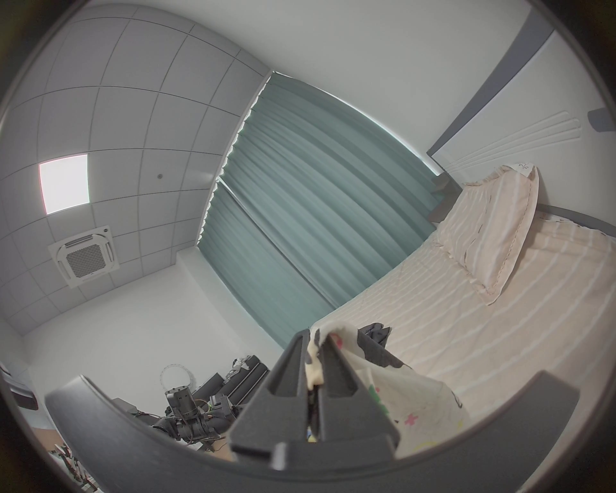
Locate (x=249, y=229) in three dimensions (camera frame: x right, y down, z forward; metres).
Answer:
(-0.828, -0.250, 2.280)

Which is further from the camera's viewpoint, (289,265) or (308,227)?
(289,265)

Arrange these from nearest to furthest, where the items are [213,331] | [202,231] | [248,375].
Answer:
[248,375] < [213,331] < [202,231]

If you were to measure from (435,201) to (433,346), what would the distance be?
1.397 meters

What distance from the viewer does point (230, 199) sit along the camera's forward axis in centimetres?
230.1

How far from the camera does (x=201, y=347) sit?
2215 millimetres

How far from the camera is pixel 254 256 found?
2382 millimetres

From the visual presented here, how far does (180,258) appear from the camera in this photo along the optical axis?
8.907ft

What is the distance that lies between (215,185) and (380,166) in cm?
238.8

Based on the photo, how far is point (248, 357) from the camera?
7.891 ft

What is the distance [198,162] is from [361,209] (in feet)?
7.144

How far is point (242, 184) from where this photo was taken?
2.128 m

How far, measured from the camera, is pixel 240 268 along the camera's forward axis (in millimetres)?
2619

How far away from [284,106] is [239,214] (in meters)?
1.553

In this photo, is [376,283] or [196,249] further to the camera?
[196,249]

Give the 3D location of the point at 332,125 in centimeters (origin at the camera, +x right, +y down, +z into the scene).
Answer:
(25.2, -122.7, 144.0)

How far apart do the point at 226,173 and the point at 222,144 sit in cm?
43.0

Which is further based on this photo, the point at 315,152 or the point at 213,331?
the point at 213,331

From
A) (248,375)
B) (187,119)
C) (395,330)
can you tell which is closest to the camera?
(395,330)

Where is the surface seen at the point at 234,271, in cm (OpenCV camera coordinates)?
(-126.2, 42.2, 271.5)

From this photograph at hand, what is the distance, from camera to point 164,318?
2121 millimetres

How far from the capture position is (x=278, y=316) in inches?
99.81

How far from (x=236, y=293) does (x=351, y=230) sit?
94.23 inches
